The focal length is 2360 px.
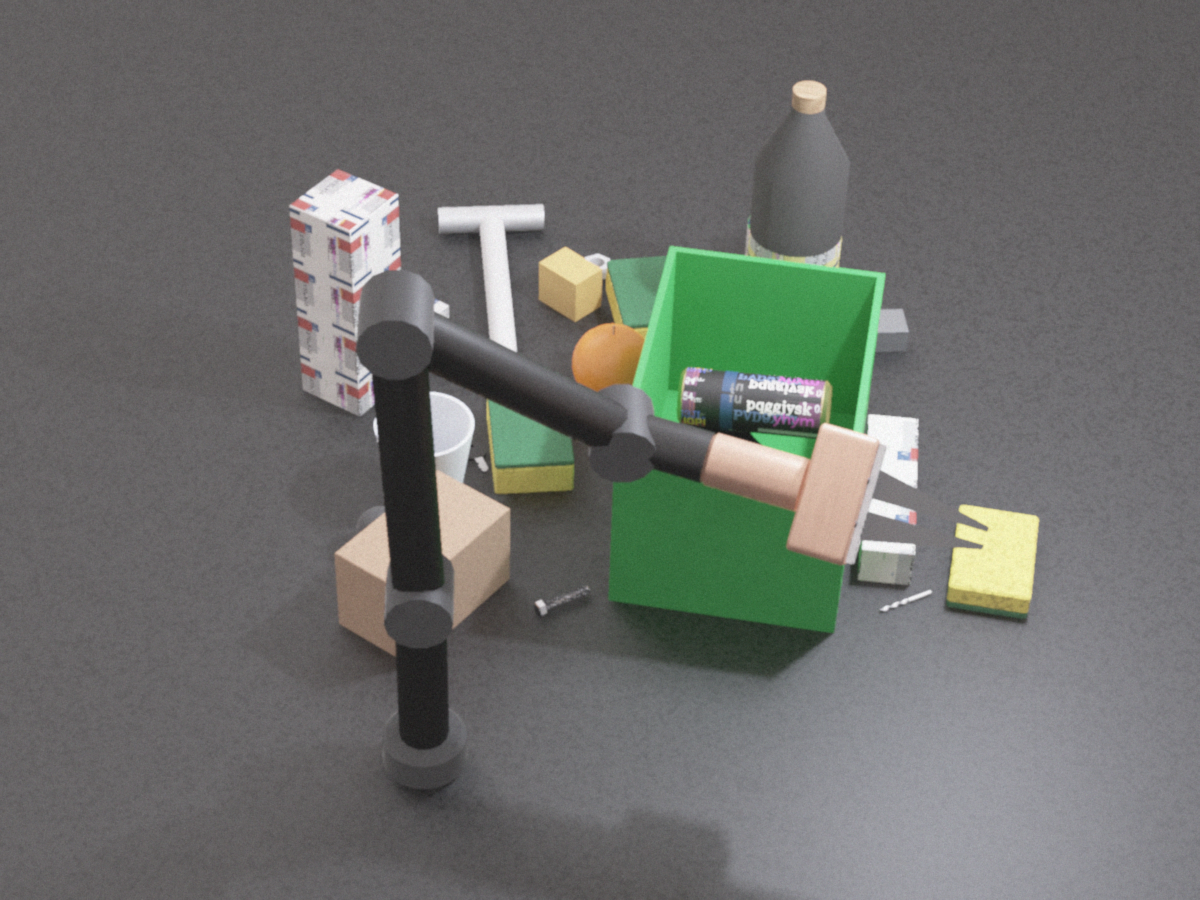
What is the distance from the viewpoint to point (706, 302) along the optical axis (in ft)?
7.267

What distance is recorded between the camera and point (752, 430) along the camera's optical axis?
2112mm

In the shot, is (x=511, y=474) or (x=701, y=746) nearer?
(x=701, y=746)

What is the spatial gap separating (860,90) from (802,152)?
1.945 ft

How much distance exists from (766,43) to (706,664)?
1.014m

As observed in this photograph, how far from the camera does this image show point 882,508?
211.9 cm

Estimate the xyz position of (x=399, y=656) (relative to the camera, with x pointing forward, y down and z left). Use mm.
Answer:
(1836, 161, 156)

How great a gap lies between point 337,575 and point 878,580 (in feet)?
1.579

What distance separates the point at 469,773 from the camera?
1924mm

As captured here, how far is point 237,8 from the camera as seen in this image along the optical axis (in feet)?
9.221

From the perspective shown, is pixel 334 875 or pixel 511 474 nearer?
pixel 334 875

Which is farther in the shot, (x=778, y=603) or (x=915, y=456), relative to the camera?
(x=915, y=456)

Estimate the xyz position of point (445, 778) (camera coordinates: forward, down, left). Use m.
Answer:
(1.904, 0.265, 0.125)

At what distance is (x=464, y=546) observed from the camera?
6.565 ft

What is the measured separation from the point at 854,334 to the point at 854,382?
58 millimetres

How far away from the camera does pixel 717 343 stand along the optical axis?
2.245 m

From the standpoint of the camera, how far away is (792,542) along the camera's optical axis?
5.846 ft
